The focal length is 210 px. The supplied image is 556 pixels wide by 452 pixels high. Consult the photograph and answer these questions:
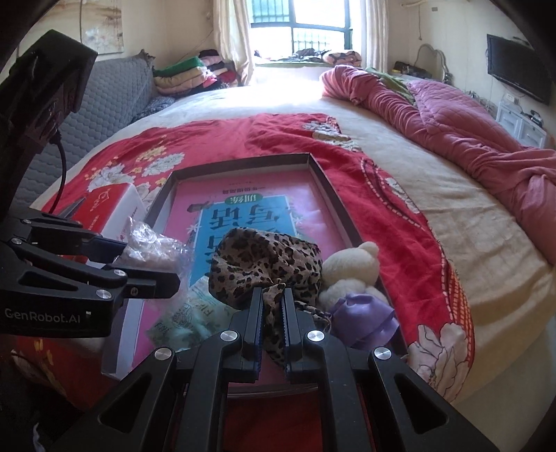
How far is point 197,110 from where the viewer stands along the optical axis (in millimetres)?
864

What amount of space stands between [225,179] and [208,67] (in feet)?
7.228

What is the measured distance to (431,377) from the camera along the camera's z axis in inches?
4.37

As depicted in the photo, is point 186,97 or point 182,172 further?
point 186,97

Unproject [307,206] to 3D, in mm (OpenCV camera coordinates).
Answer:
(41, -40, 266)

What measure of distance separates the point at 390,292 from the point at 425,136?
0.520m

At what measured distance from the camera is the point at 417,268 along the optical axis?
0.596 feet

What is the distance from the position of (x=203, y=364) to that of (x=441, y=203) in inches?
14.50

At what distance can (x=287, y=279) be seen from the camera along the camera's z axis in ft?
0.431

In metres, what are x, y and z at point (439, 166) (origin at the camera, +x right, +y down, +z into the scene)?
(0.378, -0.165, 0.362)

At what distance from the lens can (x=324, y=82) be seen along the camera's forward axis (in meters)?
0.861

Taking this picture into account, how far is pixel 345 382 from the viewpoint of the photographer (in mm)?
53

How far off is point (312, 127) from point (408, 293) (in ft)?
1.584

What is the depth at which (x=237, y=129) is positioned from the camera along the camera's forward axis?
0.533 metres

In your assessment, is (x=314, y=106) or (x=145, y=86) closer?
(x=314, y=106)

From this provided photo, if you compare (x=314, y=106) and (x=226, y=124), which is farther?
(x=314, y=106)

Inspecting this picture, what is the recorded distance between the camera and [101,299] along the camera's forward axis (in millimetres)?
57

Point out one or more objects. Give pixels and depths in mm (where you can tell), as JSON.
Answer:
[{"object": "purple bow", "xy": [365, 320], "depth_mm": 109}, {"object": "cream bed", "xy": [487, 250]}]
